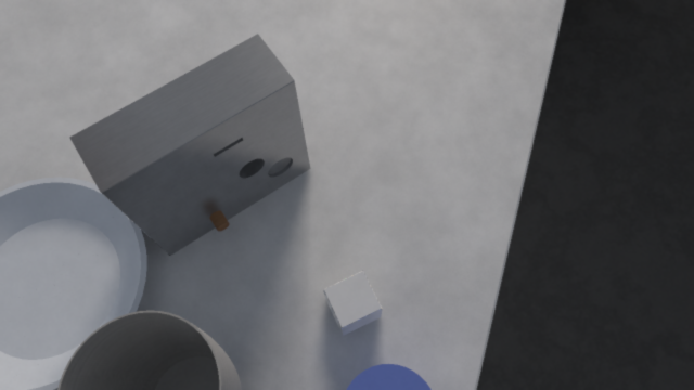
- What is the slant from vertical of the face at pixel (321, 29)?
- 90°
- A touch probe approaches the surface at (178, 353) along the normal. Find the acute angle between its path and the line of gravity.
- 78°
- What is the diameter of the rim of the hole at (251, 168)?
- 22 millimetres
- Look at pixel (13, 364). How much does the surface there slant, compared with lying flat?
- 37°
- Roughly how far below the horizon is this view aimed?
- 67°
